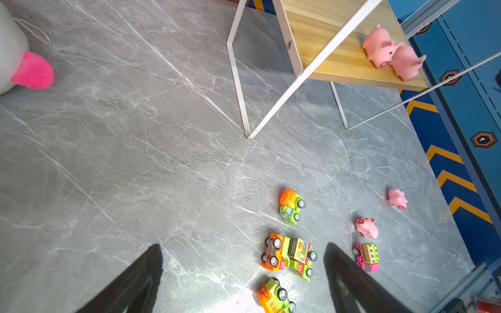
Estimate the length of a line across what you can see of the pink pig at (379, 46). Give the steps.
Physical size ≈ 4.1 cm
Endpoints: (367, 37), (392, 56)
Size in the image = √((392 − 367)² + (56 − 37)²) = 31 px
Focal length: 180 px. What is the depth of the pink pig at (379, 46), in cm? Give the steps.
Distance from the camera = focal length × physical size / size in the image = 180 × 4.1 / 31 = 23.8 cm
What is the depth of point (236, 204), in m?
0.282
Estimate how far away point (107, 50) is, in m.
0.274
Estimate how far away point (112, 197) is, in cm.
22.3
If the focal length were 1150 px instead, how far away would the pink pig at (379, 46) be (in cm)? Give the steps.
Distance from the camera = focal length × physical size / size in the image = 1150 × 4.1 / 31 = 152.1 cm
